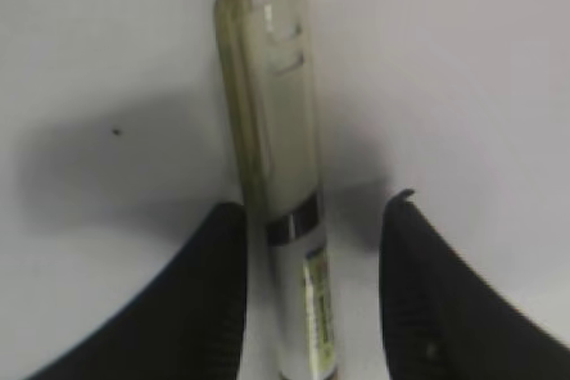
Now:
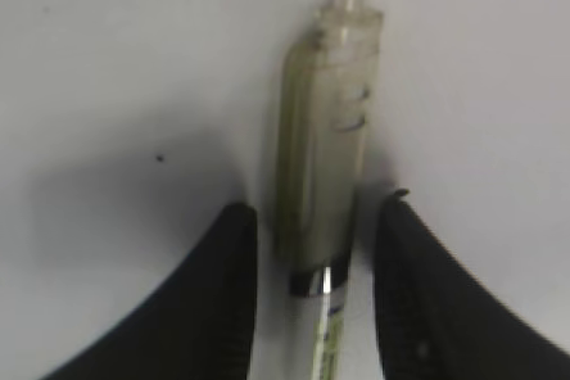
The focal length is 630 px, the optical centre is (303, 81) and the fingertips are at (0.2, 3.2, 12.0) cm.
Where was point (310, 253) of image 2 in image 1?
[278, 198]
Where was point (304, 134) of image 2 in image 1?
[248, 82]
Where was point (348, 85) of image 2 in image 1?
[279, 24]
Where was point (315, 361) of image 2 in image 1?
[307, 305]
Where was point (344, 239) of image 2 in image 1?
[311, 186]
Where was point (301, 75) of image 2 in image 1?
[230, 21]
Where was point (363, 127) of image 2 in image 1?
[304, 67]
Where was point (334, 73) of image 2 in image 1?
[263, 14]
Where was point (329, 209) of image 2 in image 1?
[287, 154]
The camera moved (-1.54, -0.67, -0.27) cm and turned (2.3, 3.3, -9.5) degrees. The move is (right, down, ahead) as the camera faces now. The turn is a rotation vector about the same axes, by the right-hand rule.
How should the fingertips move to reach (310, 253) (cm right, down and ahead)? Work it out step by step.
Same point in image 1: (278, 198)
Lens distortion: small
Without the rotation = (278, 198) rotated by (-2.3, -3.3, 9.5) degrees = (220, 216)
Parallax in x = 220 - 310 = -90 px
Pixels from centre = 220 - 303 = -83 px
Depth = (focal length · move right - pixels from centre · move ahead) / parallax = (630 · (-1.54) - (-83) · (-0.27)) / (-90) = (-970.2 - 22.41) / (-90) = -992.61 / (-90) = 11.0 cm
Right of the camera = (x - centre x) · depth / focal length = (310 - 303) · 11.0 / 630 = 0.1 cm
Down from the camera = (y - centre y) · depth / focal length = (253 - 81) · 11.0 / 630 = 3.0 cm
From the fingertips = (right, down, depth) - fingertips = (0.1, 3.0, 11.0) - (0.2, 3.2, 12.0) = (-0.1, -0.2, -1.0) cm
If I closed now, would that point be between the fingertips? yes
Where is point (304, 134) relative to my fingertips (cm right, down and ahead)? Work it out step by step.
Same point in image 1: (248, 82)
Lens distortion: small
Without the rotation = (248, 82) rotated by (-2.3, -3.3, 9.5) degrees = (210, 95)
Parallax in x = 210 - 304 = -94 px
Pixels from centre = 210 - 303 = -93 px
Depth = (focal length · move right - pixels from centre · move ahead) / parallax = (630 · (-1.54) - (-93) · (-0.27)) / (-94) = (-970.2 - 25.11) / (-94) = -995.31 / (-94) = 10.6 cm
Right of the camera = (x - centre x) · depth / focal length = (304 - 303) · 10.6 / 630 = 0.0 cm
Down from the camera = (y - centre y) · depth / focal length = (134 - 81) · 10.6 / 630 = 0.9 cm
From the fingertips = (right, down, depth) - fingertips = (0.0, 0.9, 10.6) - (0.2, 3.2, 12.0) = (-0.2, -2.3, -1.4) cm
If I closed now, would that point be between the fingertips? no
